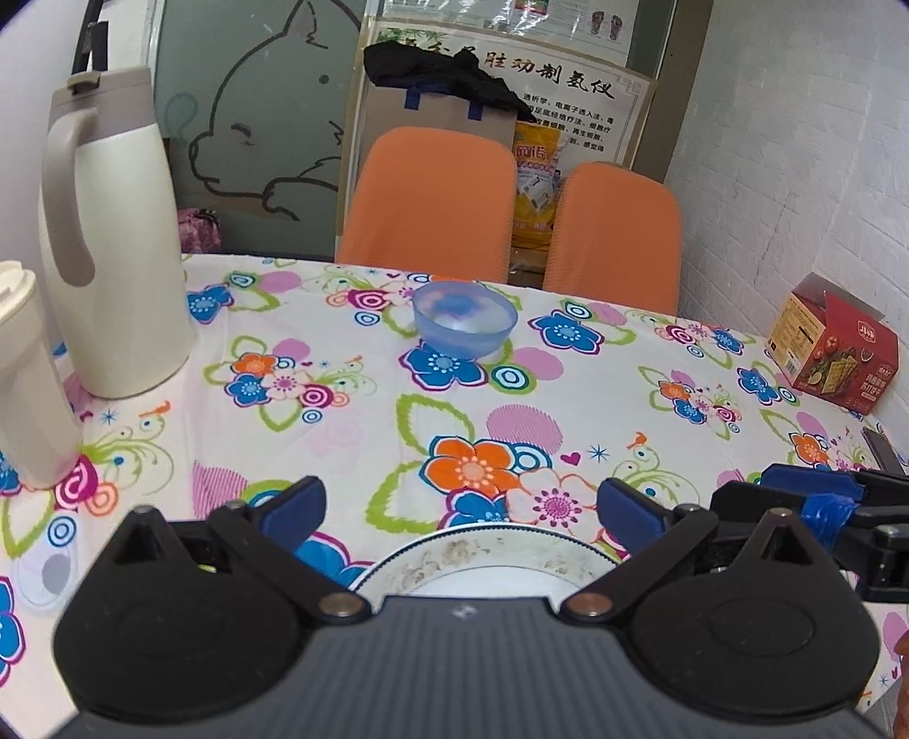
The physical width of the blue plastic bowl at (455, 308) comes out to 9.8 centimeters.
